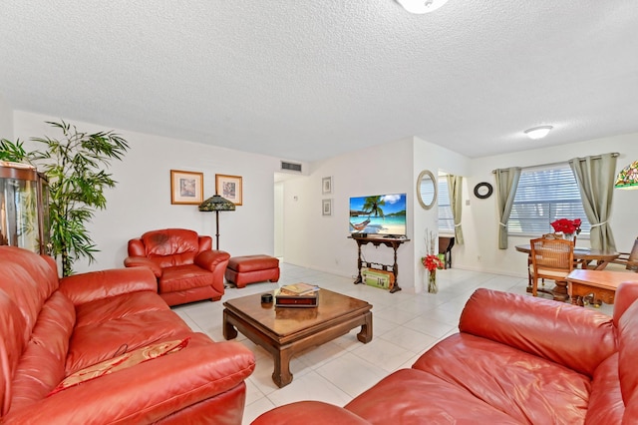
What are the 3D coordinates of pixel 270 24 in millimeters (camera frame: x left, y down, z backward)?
(313, -1216, -1721)

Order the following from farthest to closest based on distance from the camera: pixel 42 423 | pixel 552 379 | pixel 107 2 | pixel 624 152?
pixel 624 152
pixel 107 2
pixel 552 379
pixel 42 423

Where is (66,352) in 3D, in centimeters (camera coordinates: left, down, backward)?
(128, 71, -135)

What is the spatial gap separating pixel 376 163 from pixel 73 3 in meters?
3.94

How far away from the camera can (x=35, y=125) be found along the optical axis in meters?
3.21

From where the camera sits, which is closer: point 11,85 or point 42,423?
point 42,423

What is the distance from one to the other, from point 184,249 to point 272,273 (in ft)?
4.68

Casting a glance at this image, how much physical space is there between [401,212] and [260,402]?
10.7 ft

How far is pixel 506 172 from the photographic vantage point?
5066 mm

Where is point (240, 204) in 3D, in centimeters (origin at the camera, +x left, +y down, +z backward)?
(147, -16, -500)

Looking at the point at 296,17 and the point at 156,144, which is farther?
the point at 156,144

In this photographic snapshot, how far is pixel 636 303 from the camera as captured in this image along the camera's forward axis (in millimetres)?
1088

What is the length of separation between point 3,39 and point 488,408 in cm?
354

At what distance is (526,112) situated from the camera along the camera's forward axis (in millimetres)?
3145

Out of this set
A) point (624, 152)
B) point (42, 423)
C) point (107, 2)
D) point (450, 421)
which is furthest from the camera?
point (624, 152)

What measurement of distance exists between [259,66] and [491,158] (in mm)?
5082

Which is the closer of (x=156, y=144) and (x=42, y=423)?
(x=42, y=423)

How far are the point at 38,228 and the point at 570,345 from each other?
12.6 feet

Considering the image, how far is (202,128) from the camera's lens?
371 centimetres

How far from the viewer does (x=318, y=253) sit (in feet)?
18.8

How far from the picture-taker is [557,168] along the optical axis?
4.61m

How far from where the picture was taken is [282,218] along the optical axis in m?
7.64

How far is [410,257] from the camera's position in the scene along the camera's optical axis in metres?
4.12
